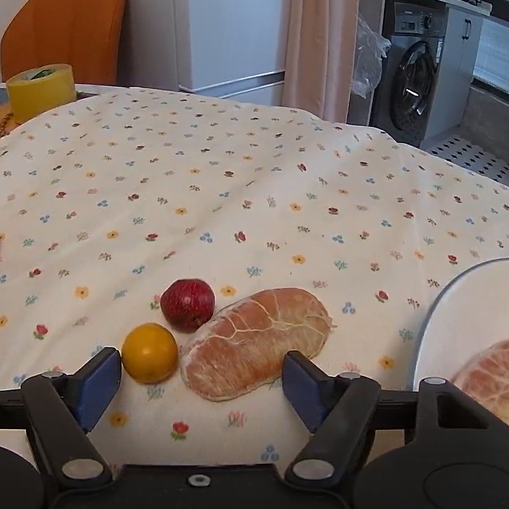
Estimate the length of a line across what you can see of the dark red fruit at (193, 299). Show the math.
Physical span ≈ 2.5 cm
Opposite edges: (167, 320), (210, 287)
Apparent span = √((210 - 167)² + (320 - 287)²) = 54 px
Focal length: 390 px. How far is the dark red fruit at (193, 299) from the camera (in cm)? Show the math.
Distance from the camera = focal length · physical span / apparent span = 390 · 2.5 / 54 = 18.1 cm
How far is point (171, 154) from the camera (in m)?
0.316
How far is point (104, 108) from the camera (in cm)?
39.1
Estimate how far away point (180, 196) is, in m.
0.270
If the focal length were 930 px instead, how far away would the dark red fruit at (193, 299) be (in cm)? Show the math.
Distance from the camera = focal length · physical span / apparent span = 930 · 2.5 / 54 = 43.1 cm
